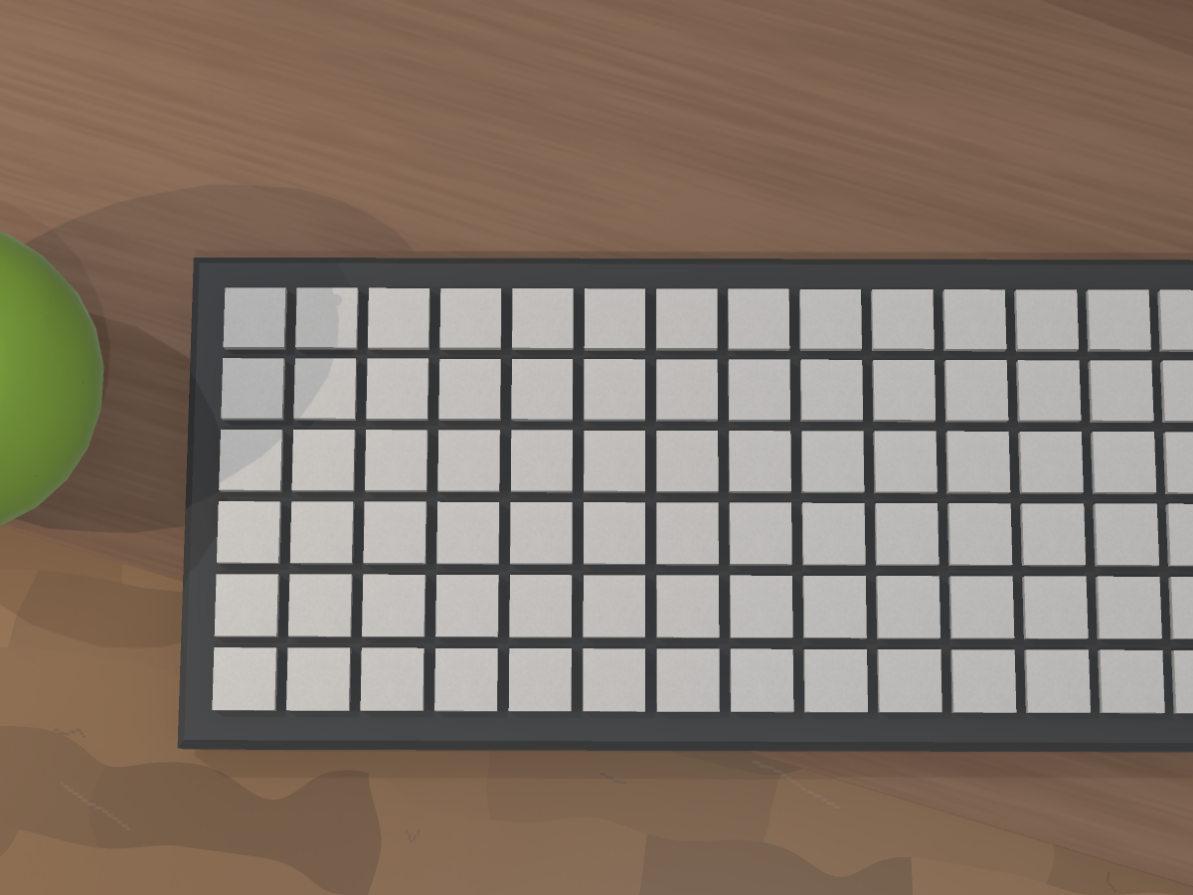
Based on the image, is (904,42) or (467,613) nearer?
(467,613)

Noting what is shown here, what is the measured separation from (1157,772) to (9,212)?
1.126 feet

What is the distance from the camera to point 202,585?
0.59 m

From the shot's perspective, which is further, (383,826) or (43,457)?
(383,826)

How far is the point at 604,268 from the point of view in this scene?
60.8cm

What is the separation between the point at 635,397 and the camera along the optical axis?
1.967 ft

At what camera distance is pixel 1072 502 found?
59.8 centimetres

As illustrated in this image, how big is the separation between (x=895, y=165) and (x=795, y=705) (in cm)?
15.2

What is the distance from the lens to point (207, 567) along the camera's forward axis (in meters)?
0.59

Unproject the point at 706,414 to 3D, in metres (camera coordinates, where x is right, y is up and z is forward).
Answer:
(0.029, 0.009, 0.599)

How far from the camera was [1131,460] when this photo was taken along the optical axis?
59.6 centimetres

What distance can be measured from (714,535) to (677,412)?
34mm

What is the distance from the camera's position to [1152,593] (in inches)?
23.26

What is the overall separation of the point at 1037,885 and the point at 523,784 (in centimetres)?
13.7

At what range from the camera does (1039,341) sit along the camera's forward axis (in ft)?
1.97

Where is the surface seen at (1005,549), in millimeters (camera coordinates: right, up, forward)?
(106, -26, 593)

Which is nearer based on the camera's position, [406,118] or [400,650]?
[400,650]
